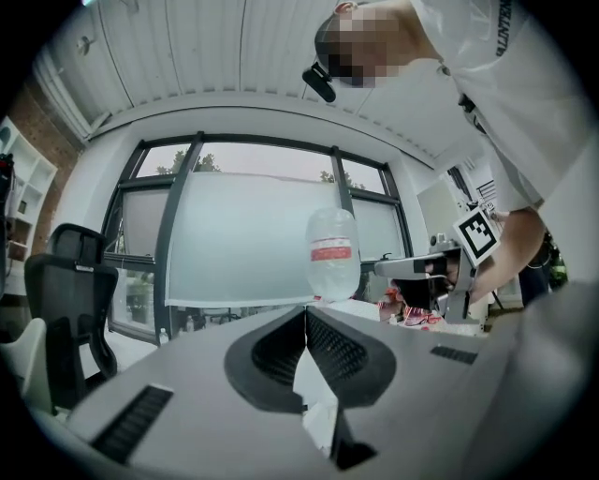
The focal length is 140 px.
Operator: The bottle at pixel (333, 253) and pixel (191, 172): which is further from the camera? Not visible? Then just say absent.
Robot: pixel (191, 172)
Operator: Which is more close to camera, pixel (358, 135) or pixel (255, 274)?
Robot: pixel (255, 274)
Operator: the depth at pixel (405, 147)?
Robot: 1.66 m
